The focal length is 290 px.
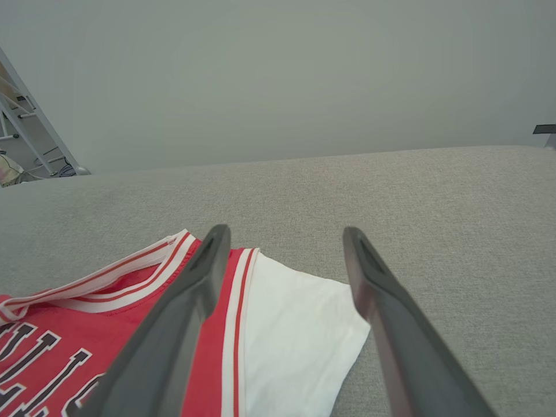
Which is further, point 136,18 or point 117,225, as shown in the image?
point 136,18

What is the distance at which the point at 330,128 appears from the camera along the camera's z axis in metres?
0.628

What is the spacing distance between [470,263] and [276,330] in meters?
0.187

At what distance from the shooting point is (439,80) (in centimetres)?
53.3

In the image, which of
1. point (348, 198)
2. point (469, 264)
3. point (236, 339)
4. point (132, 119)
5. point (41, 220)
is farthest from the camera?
point (132, 119)

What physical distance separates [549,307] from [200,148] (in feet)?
2.257

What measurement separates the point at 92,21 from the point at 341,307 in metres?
0.692

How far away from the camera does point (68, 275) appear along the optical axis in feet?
1.025

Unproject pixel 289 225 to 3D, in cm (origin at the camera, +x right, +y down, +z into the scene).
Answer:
(1.3, 2.0, 32.5)

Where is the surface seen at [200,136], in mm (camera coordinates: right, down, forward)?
(-189, -177, 693)

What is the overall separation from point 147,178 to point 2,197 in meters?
0.308

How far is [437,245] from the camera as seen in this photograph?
280 millimetres

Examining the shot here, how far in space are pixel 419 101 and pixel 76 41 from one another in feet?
2.363

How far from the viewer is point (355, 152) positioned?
66.0 cm

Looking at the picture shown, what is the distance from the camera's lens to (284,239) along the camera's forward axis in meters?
0.310

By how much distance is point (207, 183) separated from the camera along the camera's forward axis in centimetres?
42.7

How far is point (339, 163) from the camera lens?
0.439 metres

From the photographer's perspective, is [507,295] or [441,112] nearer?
[507,295]

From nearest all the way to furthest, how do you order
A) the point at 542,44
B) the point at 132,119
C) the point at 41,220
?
the point at 41,220 → the point at 542,44 → the point at 132,119

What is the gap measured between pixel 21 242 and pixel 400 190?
508 mm

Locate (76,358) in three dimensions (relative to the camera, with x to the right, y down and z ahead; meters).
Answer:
(-0.160, 0.120, 0.220)

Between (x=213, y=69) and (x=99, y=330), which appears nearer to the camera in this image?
(x=99, y=330)

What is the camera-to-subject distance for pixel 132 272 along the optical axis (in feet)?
0.947
